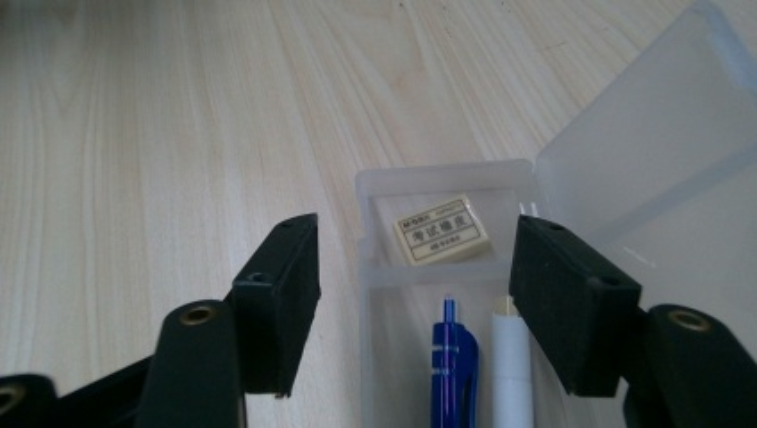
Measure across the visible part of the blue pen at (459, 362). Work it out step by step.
Physical size ≈ 1.6 cm
Edge pixels: (432, 362), (477, 362)
Size in the image = 477 - 432 = 45 px
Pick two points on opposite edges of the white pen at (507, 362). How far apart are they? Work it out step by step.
Physical size ≈ 1.2 cm
Edge pixels: (493, 362), (529, 362)
Size in the image = 529 - 493 = 36 px
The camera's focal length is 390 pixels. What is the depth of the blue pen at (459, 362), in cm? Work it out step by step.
Distance from the camera = focal length × physical size / size in the image = 390 × 1.6 / 45 = 13.9 cm
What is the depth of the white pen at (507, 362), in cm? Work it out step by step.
Distance from the camera = focal length × physical size / size in the image = 390 × 1.2 / 36 = 13.0 cm
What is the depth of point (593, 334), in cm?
6.8
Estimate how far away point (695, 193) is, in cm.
9.3
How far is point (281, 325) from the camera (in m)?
0.070
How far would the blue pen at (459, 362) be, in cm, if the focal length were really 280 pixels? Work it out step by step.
Distance from the camera = focal length × physical size / size in the image = 280 × 1.6 / 45 = 10.0 cm
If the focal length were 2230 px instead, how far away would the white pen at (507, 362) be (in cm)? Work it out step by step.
Distance from the camera = focal length × physical size / size in the image = 2230 × 1.2 / 36 = 74.3 cm
